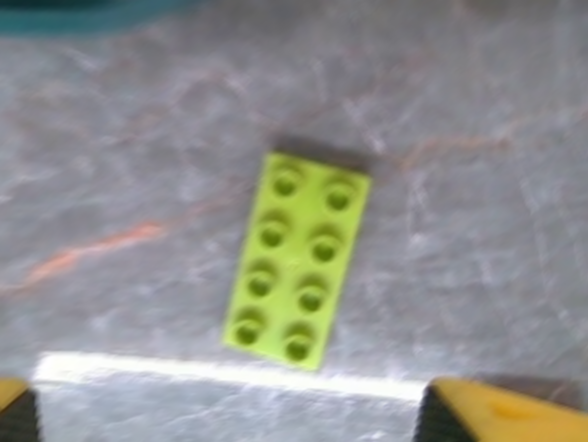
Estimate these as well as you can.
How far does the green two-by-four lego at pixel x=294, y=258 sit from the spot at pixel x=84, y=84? 3.5 inches
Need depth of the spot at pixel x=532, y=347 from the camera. 8.0 inches
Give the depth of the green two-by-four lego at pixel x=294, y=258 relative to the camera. 7.7 inches
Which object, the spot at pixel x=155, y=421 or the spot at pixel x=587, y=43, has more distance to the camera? the spot at pixel x=155, y=421
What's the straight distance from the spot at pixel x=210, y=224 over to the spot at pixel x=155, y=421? 2.9 inches
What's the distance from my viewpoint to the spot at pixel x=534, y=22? 7.2 inches
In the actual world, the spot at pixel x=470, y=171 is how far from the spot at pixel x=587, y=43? 1.9 inches
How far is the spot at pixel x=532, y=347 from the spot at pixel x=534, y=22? 3.8 inches
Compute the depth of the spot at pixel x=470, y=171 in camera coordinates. 7.7 inches
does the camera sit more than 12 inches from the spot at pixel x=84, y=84 no
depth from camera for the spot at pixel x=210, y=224 8.1 inches
